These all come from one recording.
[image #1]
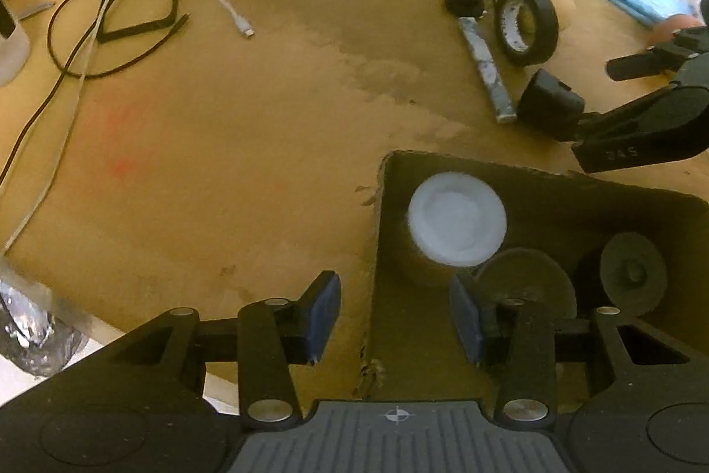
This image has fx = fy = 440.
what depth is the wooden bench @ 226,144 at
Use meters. 0.309 metres
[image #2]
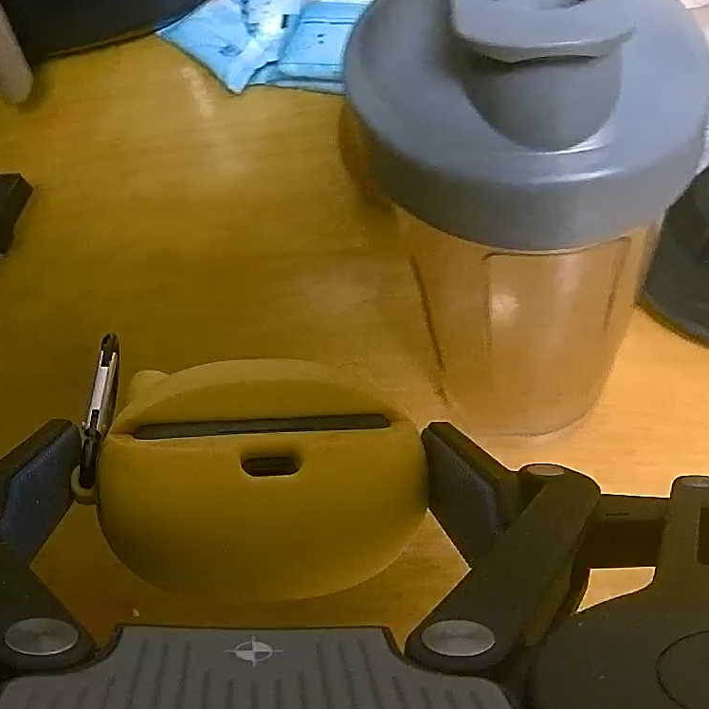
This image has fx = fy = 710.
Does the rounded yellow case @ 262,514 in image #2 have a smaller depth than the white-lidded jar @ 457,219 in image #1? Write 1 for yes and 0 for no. 1
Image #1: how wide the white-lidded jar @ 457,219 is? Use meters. 0.055 metres
